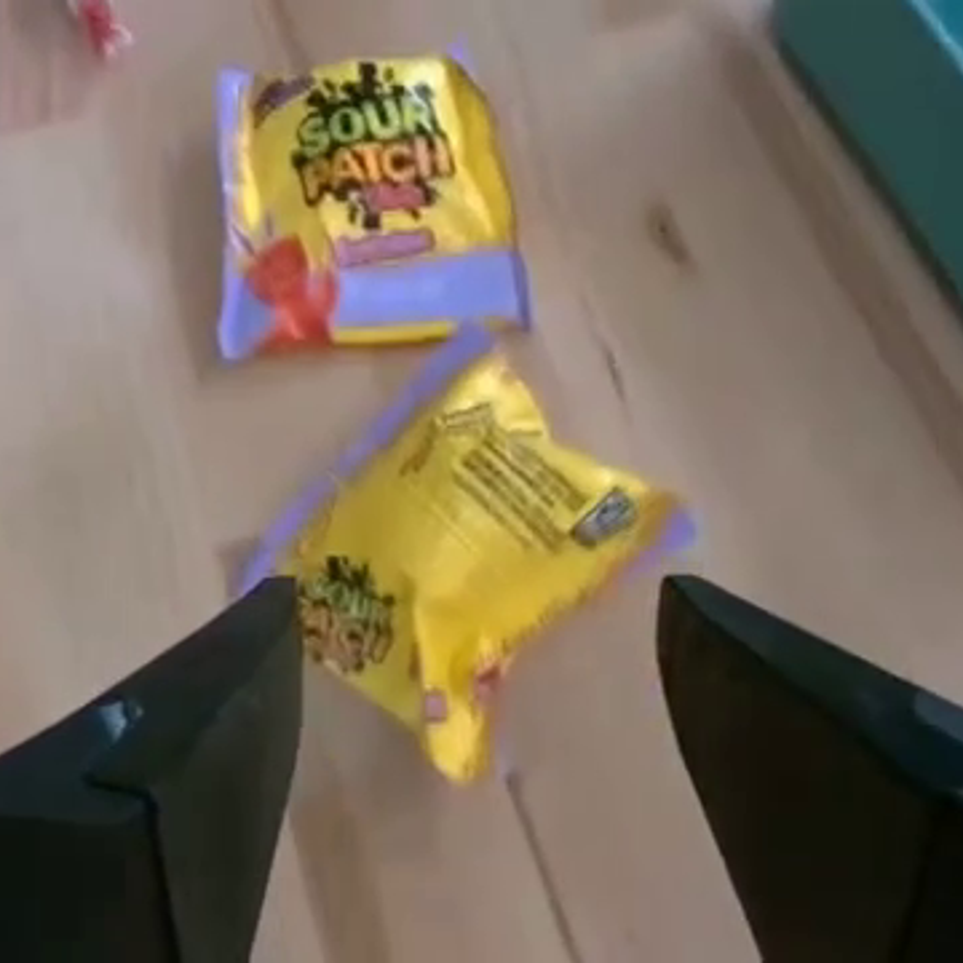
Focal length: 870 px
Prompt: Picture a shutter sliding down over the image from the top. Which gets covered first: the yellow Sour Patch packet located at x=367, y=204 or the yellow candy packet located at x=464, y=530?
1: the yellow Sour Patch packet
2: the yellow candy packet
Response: 1

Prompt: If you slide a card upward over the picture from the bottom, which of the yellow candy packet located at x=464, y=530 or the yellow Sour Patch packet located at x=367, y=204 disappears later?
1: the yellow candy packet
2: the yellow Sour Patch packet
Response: 2

